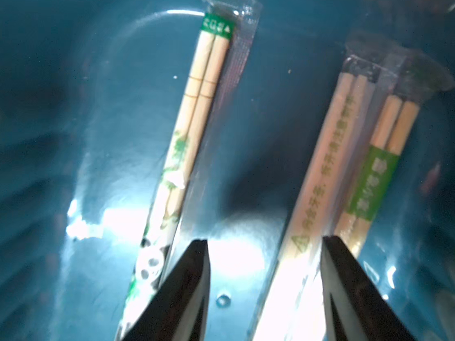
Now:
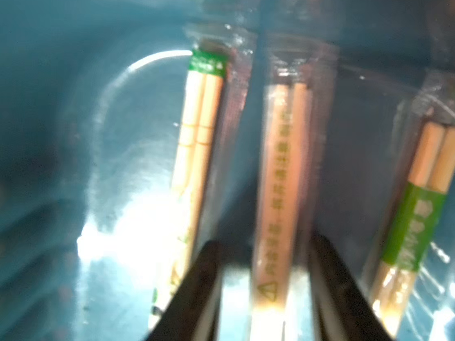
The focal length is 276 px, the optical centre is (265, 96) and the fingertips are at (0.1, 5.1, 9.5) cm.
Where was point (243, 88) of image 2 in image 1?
[244, 52]
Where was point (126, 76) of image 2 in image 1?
[135, 28]
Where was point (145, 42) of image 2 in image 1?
out of view
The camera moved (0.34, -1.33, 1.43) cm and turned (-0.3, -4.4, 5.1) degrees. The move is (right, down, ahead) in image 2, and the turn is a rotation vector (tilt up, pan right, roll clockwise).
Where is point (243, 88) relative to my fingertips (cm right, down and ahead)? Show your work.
Match in image 1: (244, 52)
Lens distortion: small, but non-square pixels can throw off triangulation
Depth ≈ 8.7 cm
Right of the camera = (x - centre x) * depth / focal length = (243 - 265) * 8.7 / 276 = -0.7 cm
Down from the camera = (y - centre y) * depth / focal length = (88 - 96) * 8.7 / 276 = -0.3 cm
Offset = (right, down, depth) - fingertips = (-0.7, -0.3, 8.7) - (0.1, 5.1, 9.5) = (-0.8, -5.4, -0.8) cm
Between the fingers? no
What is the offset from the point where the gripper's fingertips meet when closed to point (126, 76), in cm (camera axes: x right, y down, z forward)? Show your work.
Match in image 1: (135, 28)
Lens distortion: small, but non-square pixels can throw off triangulation
Depth ≈ 8.7 cm
Right of the camera = (x - centre x) * depth / focal length = (126 - 265) * 8.7 / 276 = -4.4 cm
Down from the camera = (y - centre y) * depth / focal length = (76 - 96) * 8.7 / 276 = -0.6 cm
Offset = (right, down, depth) - fingertips = (-4.4, -0.6, 8.7) - (0.1, 5.1, 9.5) = (-4.5, -5.7, -0.8) cm
Between the fingers? no
